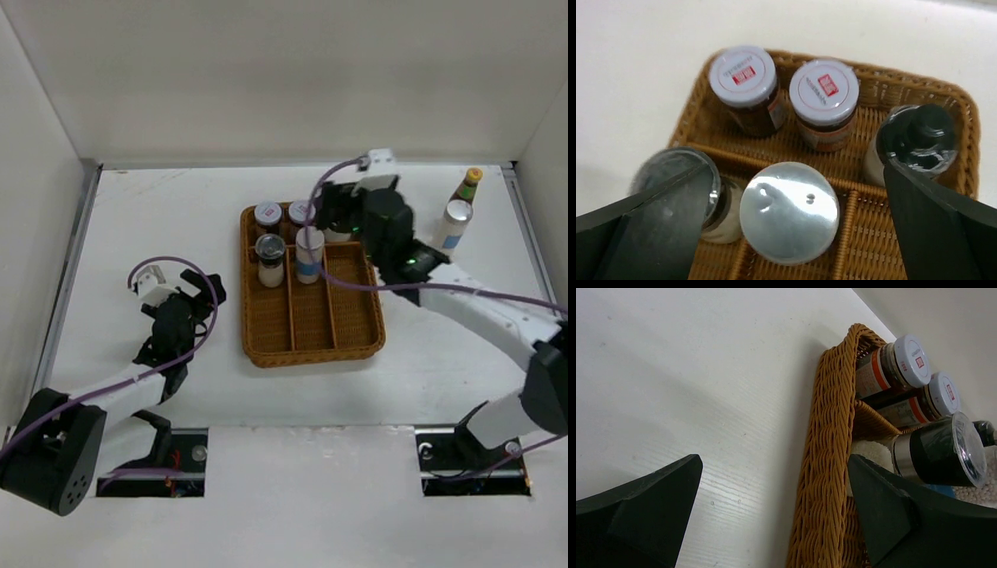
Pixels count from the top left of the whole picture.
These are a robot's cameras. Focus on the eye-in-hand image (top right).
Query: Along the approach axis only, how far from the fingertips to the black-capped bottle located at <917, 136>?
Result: Approx. 5cm
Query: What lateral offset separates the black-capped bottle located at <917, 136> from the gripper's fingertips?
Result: Right by 8cm
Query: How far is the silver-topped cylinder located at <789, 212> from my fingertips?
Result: Approx. 4cm
